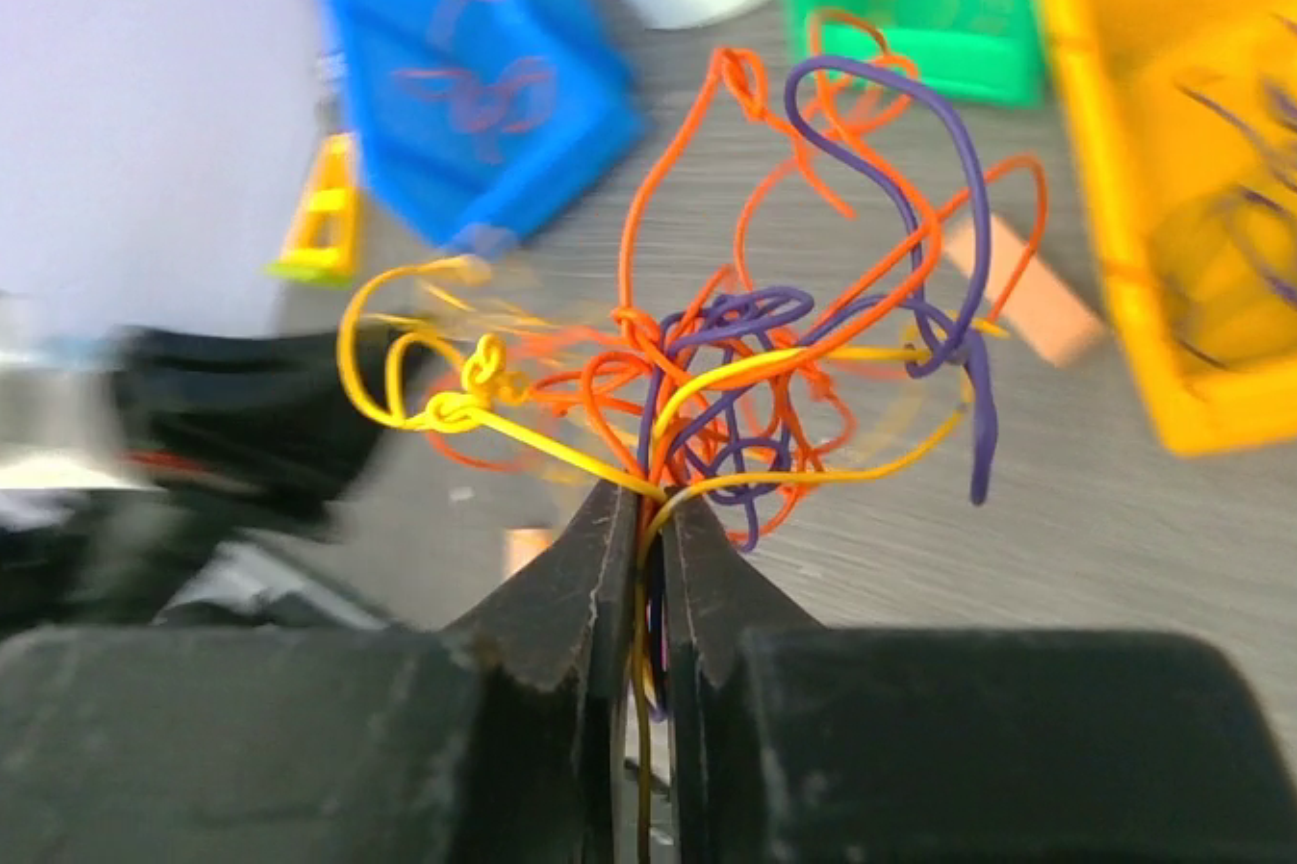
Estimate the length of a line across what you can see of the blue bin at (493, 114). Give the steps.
True span ≈ 18.2 cm
Edge pixels: (344, 109), (628, 65)
Apparent span = √((628 - 344)² + (109 - 65)²) = 287 px
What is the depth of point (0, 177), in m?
0.653
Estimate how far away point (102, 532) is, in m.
0.318
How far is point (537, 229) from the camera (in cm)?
56.6
